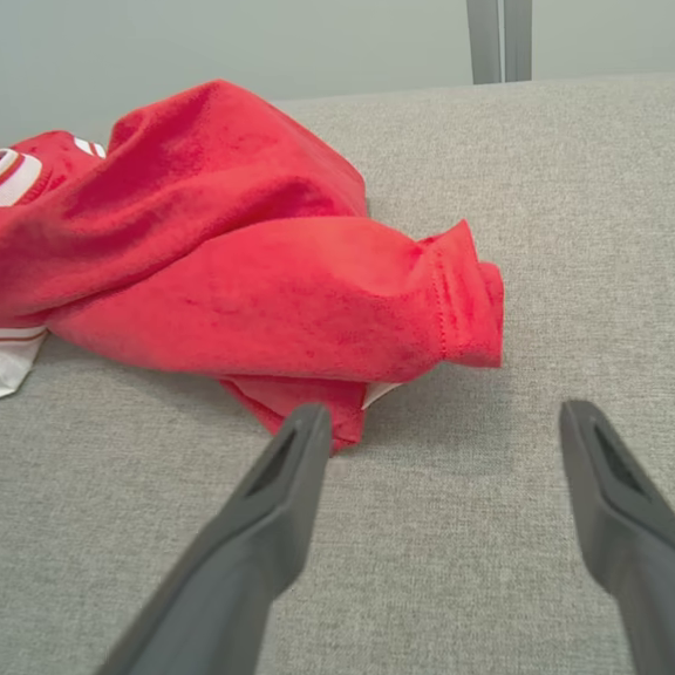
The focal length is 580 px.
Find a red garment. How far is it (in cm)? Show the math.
Location: (202, 260)
Opposite edges: (105, 355), (169, 98)
Apparent span = √((169 - 105)² + (355 - 98)²) = 265 px
Real span ≈ 10.6 cm
Depth = focal length × real span / apparent span = 580 × 10.6 / 265 = 23.2 cm
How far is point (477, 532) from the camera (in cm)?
20.0
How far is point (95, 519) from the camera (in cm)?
22.3
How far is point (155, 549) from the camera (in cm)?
21.3
